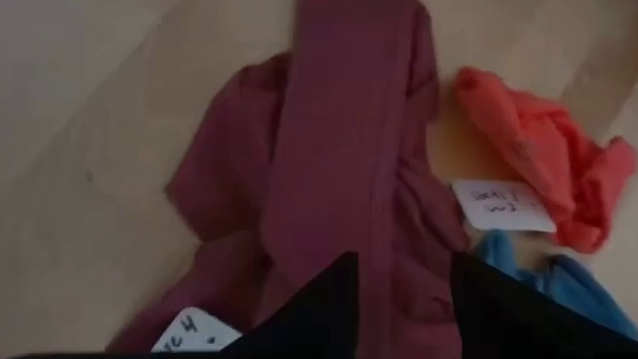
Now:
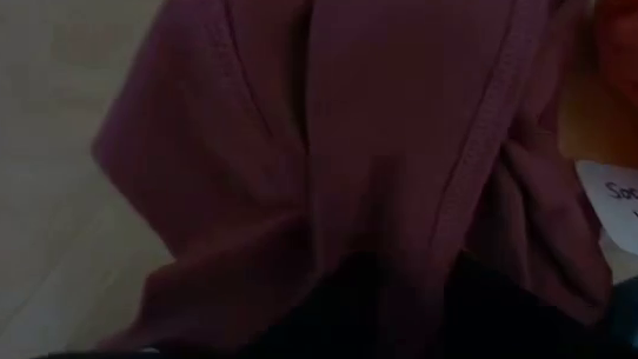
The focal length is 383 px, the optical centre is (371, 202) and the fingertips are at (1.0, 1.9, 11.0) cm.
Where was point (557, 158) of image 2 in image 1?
[427, 175]
